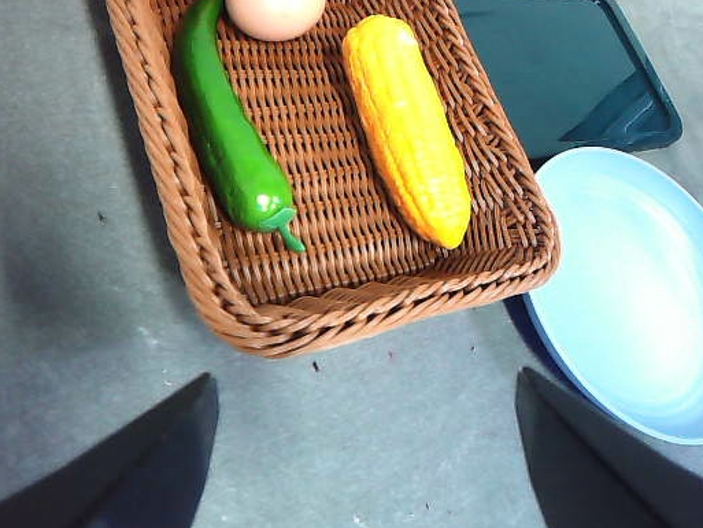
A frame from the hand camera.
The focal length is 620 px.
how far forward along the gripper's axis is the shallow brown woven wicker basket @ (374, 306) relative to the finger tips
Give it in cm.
In the gripper's forward direction, the gap from the tips to the shallow brown woven wicker basket @ (374, 306) measures 13 cm.

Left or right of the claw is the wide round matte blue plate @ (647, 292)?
The lateral correction needed for the wide round matte blue plate @ (647, 292) is to the right.

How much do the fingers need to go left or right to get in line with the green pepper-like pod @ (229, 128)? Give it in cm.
Measured sideways from the fingers, the position of the green pepper-like pod @ (229, 128) is 7 cm to the left.

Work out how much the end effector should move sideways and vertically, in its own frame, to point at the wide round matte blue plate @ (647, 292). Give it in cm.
Aligning the claw with the wide round matte blue plate @ (647, 292) in the end effector's frame takes 19 cm to the right and 12 cm down.

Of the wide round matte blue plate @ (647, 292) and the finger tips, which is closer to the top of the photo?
The wide round matte blue plate @ (647, 292) is closer to the top edge than the finger tips.

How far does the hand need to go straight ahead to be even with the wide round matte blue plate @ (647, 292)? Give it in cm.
The axial distance from the jaws to the wide round matte blue plate @ (647, 292) is 29 cm.

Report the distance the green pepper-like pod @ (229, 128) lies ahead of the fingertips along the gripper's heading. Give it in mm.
The gripper's remaining advance to be level with the green pepper-like pod @ (229, 128) is 195 mm.

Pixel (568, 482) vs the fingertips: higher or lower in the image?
In the image, pixel (568, 482) appears lower than the fingertips.

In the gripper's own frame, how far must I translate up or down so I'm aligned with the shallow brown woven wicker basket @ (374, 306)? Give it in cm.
The TCP, moving up or down in the tool frame to center on the shallow brown woven wicker basket @ (374, 306), needs to go 5 cm down.

